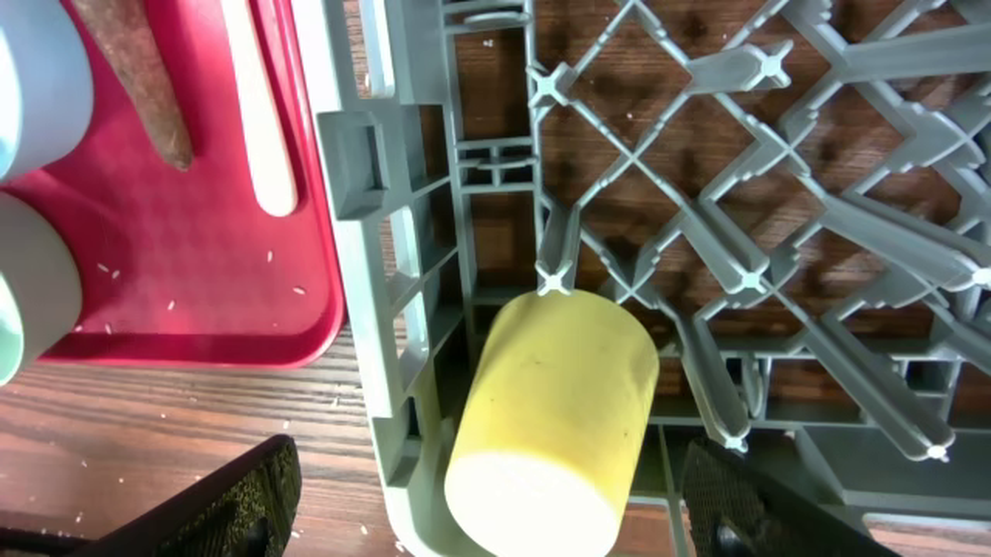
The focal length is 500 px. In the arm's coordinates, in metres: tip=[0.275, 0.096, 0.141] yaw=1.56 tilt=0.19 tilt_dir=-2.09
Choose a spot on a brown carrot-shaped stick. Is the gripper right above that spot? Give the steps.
Brown carrot-shaped stick: at (118, 39)
Where the gripper would land: (545, 248)
Offset right in the image ≈ -0.185 m
Offset up in the image ≈ 0.090 m
Image right, in the arm's axes = (cos(yaw), sin(yaw)) = (cos(1.56), sin(1.56)) = (0.011, 1.000)
Image up, in the arm's axes = (-sin(yaw), cos(yaw)) = (-1.000, 0.011)
Move = offset right * image right + offset up * image up = -0.185 * (0.011, 1.000) + 0.090 * (-1.000, 0.011) = (-0.092, -0.184) m
New position = tip + move = (0.275, 0.096) + (-0.092, -0.184) = (0.183, -0.088) m
Distance to move = sqrt((-0.092)^2 + (-0.184)^2) = 0.206 m
Lined up (within 0.02 m)? 0.206 >= 0.02, so no
